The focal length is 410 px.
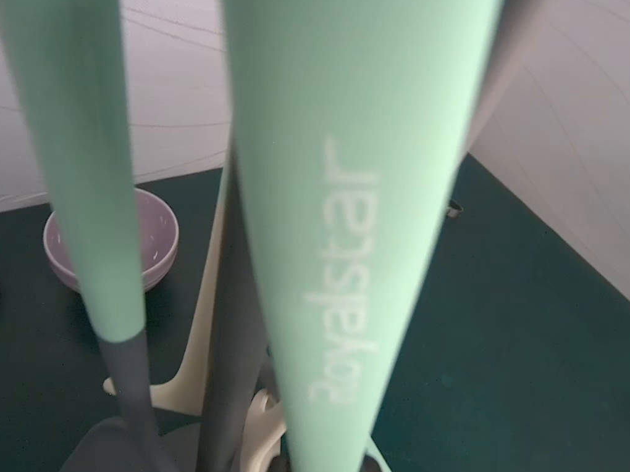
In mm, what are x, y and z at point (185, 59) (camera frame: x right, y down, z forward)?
(-141, -181, 463)

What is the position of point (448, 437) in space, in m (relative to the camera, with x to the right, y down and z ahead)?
(0.135, 0.190, 0.410)

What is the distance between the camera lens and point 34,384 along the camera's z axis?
1.148 feet

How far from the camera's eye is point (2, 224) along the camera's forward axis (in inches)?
17.36

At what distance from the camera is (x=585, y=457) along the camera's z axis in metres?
0.434

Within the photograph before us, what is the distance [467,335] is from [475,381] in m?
0.056

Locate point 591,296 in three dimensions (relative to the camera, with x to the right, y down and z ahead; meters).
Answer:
(0.413, 0.085, 0.608)

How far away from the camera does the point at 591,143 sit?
26.14 inches

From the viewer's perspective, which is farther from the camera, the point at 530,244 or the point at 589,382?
the point at 530,244

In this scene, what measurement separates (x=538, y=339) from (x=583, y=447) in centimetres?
12.5

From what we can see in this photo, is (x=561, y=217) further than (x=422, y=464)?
Yes

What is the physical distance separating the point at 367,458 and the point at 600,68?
0.748 m

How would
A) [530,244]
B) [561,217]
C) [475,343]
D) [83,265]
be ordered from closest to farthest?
[83,265], [475,343], [530,244], [561,217]

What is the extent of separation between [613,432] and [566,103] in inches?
18.74

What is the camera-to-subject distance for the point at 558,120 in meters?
0.696

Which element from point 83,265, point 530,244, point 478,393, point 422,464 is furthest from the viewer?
point 530,244

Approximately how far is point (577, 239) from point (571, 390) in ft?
1.042

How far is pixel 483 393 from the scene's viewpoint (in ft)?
1.485

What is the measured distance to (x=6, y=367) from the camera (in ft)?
1.159

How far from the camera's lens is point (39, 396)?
0.346 metres

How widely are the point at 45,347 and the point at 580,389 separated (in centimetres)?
57.7

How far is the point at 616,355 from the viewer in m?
0.541
